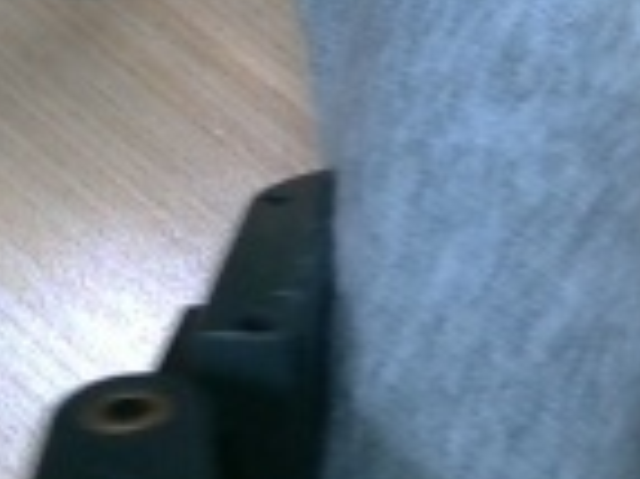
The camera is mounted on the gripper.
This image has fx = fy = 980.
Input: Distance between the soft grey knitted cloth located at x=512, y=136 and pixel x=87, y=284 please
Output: 77 millimetres
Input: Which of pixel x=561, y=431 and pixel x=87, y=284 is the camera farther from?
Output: Pixel x=87, y=284
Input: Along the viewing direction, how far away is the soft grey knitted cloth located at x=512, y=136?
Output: 63 millimetres
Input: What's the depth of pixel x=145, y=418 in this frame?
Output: 66 millimetres
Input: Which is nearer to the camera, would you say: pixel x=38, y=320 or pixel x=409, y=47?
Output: Pixel x=409, y=47
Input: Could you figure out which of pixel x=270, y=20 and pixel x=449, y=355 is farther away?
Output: Pixel x=270, y=20
